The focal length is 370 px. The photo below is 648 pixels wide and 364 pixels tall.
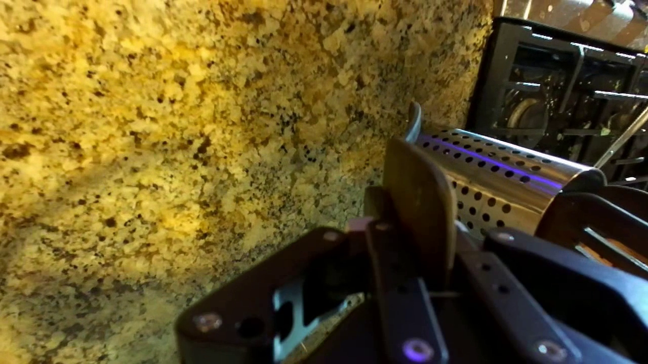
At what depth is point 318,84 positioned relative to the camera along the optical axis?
36.3 centimetres

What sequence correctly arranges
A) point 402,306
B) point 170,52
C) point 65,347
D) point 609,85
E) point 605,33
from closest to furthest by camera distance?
point 402,306, point 170,52, point 65,347, point 605,33, point 609,85

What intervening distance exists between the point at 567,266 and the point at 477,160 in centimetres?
28.6

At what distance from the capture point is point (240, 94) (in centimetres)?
32.8

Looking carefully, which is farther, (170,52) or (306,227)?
(306,227)

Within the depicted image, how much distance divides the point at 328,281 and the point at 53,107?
0.255m

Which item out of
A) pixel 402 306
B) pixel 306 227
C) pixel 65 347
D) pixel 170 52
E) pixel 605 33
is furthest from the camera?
pixel 605 33

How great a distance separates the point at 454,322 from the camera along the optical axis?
0.087 metres

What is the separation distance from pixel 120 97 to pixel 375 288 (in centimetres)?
27.1

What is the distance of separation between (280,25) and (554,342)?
12.51 inches

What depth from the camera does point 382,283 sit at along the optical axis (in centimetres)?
9.0

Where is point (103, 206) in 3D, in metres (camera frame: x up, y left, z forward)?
(-0.019, 0.180, 0.300)

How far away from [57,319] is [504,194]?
39.9cm

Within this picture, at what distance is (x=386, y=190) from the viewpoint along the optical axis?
0.158 meters

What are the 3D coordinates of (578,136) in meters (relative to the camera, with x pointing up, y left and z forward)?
(0.080, -0.437, 0.644)

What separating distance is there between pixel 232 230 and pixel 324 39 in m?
0.206

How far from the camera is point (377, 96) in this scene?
40.5cm

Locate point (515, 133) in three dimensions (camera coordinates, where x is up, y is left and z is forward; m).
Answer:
(0.072, -0.278, 0.546)

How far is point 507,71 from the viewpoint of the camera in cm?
47.0

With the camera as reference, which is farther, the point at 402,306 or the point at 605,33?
the point at 605,33

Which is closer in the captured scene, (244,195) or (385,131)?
(244,195)

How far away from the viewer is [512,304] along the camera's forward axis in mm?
83

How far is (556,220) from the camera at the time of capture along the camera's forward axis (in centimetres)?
30.1
